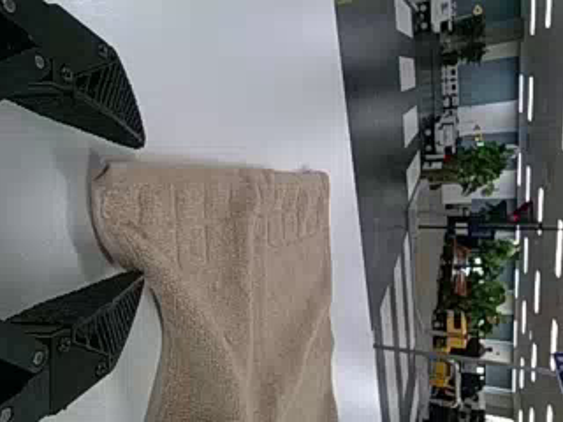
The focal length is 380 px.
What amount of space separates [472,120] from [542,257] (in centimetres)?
298.3

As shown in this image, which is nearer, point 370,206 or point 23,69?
point 23,69

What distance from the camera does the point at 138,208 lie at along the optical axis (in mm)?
234

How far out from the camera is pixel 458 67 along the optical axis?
765.4 cm

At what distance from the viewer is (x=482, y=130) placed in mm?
7582

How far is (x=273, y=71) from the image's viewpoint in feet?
1.219

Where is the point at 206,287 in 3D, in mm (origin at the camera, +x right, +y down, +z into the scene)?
(-55, 56, 279)

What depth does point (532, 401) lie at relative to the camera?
6.914 metres

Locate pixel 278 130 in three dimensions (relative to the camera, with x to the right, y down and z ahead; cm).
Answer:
(-0.3, -8.0, 38.2)

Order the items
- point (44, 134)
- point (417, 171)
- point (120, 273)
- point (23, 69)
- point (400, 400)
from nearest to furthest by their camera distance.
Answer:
1. point (23, 69)
2. point (44, 134)
3. point (120, 273)
4. point (400, 400)
5. point (417, 171)

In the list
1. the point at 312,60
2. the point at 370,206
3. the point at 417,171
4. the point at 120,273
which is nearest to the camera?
the point at 120,273

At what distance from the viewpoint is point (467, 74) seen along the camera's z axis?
7.663 m

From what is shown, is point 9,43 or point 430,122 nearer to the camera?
point 9,43

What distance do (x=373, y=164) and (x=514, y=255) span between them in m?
5.580

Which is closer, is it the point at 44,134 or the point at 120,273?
the point at 44,134

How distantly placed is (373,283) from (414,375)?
3.108 meters

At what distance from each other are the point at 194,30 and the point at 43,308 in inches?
8.10

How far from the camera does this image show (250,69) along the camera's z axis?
33.7 cm

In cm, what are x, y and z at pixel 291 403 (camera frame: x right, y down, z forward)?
(1.0, 19.5, 38.4)

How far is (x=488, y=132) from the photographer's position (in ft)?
24.747

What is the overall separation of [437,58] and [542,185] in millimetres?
3173

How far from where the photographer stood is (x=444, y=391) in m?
7.310

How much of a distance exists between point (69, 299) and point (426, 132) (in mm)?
7857
